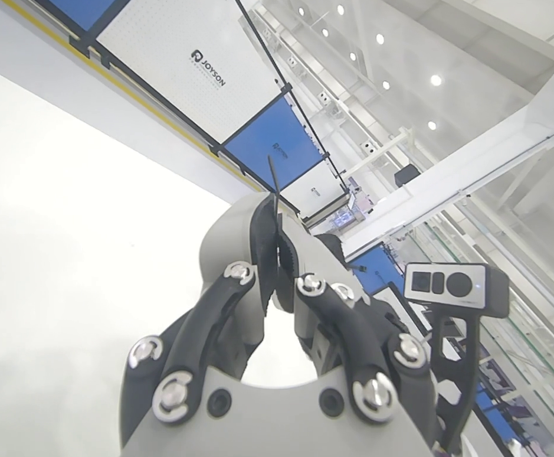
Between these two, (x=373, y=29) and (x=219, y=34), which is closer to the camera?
(x=219, y=34)

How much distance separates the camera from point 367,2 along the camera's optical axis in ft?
13.315

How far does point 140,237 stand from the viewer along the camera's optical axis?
1.241 feet

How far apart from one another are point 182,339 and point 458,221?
18.524 feet

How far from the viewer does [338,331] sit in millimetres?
81

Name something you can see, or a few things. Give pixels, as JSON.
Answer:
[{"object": "zip tie", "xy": [272, 175]}]

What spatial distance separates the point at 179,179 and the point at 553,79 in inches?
121.83

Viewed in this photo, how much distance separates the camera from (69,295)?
25.3 cm

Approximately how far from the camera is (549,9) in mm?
2316

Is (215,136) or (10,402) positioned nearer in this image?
(10,402)

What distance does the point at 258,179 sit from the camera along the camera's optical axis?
3.265 m

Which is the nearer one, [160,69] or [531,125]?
[160,69]

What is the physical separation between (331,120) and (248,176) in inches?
118.42

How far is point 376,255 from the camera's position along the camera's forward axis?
371.1 cm

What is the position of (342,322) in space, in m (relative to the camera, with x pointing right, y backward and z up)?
(0.020, -0.082, -0.028)

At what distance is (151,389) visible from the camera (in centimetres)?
7.2

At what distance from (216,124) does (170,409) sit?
2632 millimetres

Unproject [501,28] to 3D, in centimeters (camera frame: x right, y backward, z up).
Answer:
(233.8, -261.0, 208.6)
